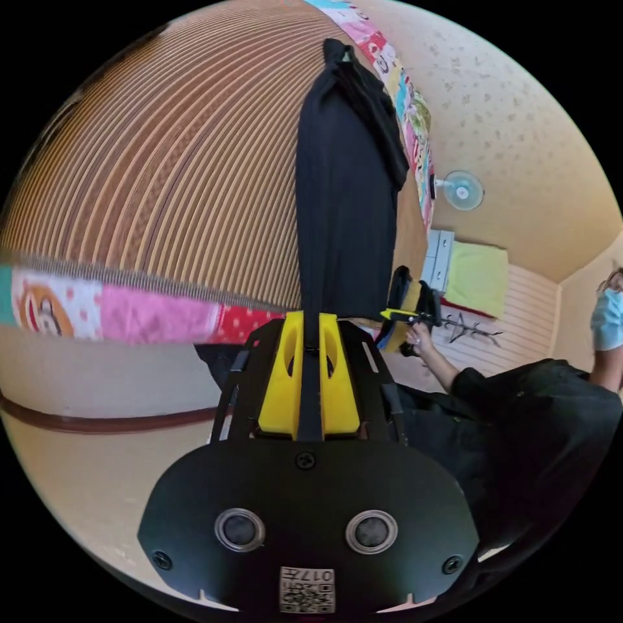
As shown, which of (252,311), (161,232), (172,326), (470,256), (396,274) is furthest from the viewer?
(470,256)

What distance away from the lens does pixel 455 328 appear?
7.683ft

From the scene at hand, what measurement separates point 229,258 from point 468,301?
9.941 feet

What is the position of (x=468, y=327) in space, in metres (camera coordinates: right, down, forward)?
(2.363, 0.143, 2.210)

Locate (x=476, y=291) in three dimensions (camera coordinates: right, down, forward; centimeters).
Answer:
(237.0, -38.5, 203.1)

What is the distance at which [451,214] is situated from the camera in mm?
1763

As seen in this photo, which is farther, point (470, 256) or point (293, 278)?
point (470, 256)

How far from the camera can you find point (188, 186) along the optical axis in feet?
0.431

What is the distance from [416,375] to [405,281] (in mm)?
2270

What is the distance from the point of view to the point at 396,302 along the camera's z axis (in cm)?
73.7

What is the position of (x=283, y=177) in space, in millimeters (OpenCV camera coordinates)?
(-45, -201, 215)

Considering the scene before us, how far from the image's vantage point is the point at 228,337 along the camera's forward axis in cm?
25.5

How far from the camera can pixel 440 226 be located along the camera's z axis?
7.096 ft

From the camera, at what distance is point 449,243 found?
2.109 meters

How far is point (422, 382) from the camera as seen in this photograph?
2411 mm

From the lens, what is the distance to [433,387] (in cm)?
230.6

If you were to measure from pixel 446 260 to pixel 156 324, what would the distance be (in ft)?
9.748

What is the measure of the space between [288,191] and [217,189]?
0.110 meters

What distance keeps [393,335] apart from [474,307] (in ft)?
7.770

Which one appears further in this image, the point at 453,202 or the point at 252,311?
the point at 453,202

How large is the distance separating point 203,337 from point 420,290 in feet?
2.707

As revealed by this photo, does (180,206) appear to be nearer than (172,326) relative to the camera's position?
Yes

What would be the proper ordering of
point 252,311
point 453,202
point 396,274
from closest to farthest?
point 252,311
point 396,274
point 453,202
